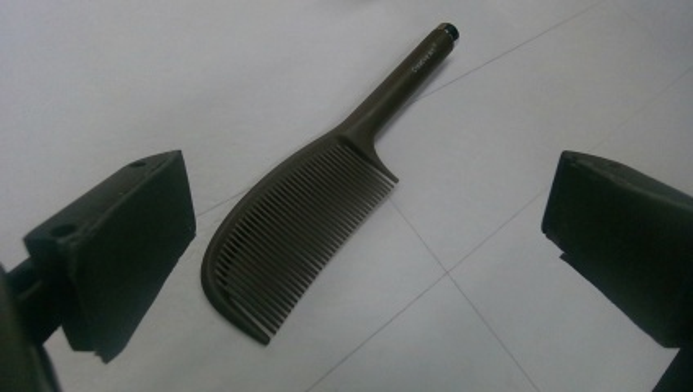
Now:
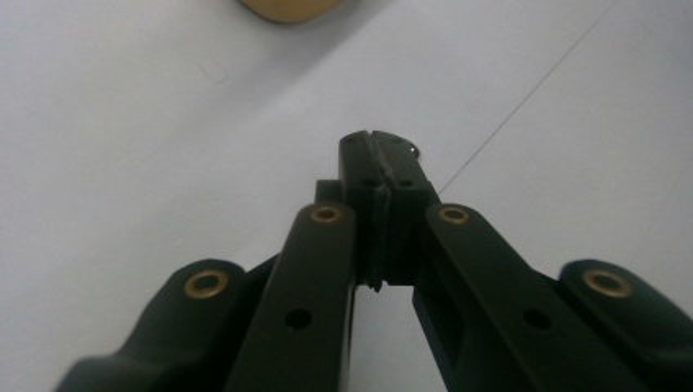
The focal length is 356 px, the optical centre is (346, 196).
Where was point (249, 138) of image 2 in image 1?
[350, 18]
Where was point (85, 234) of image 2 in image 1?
[251, 42]
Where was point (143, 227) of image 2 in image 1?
[283, 47]
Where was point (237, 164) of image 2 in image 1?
[341, 29]
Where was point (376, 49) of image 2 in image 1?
out of view
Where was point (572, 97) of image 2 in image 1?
[568, 44]
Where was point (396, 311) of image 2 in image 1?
[431, 126]
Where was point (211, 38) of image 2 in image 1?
out of view
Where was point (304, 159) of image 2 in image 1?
[382, 36]
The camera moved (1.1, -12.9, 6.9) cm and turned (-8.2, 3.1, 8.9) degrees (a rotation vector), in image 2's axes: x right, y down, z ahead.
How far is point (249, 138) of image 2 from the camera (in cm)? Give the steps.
Same point in image 1: (350, 18)
Lens distortion: small
Without the rotation = (350, 18) rotated by (8.2, -3.1, -8.9) degrees = (296, -48)
Disparity in y = -48 - 138 = -186 px
Pixels from centre = -48 - 196 = -244 px
Depth = (focal length * move down - pixels from centre * move ahead) / disparity = (356 * (-12.9) - (-244) * 6.9) / (-186) = (-4592.4 - (-1683.6)) / (-186) = -2908.8 / (-186) = 15.6 cm
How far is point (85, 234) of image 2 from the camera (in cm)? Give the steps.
Same point in image 1: (251, 42)
Lens distortion: small
Without the rotation = (251, 42) rotated by (8.2, -3.1, -8.9) degrees = (193, -6)
Disparity in y = -6 - 234 = -240 px
Pixels from centre = -6 - 196 = -202 px
Depth = (focal length * move down - pixels from centre * move ahead) / disparity = (356 * (-12.9) - (-202) * 6.9) / (-240) = (-4592.4 - (-1393.8)) / (-240) = -3198.6 / (-240) = 13.3 cm
